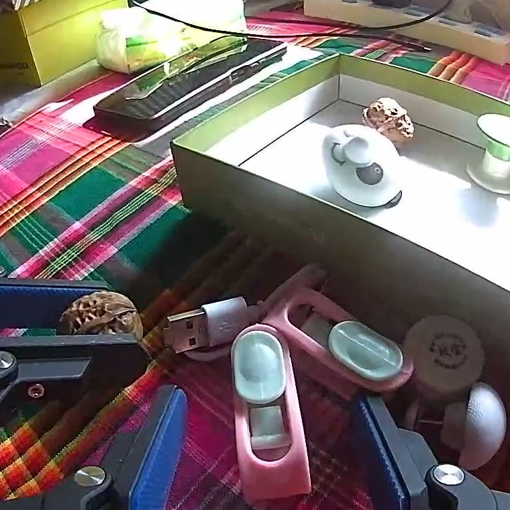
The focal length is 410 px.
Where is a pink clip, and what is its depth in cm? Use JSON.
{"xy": [275, 470], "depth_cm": 9.7}
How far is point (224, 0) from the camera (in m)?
0.335
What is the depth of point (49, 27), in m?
0.323
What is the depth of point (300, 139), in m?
0.223
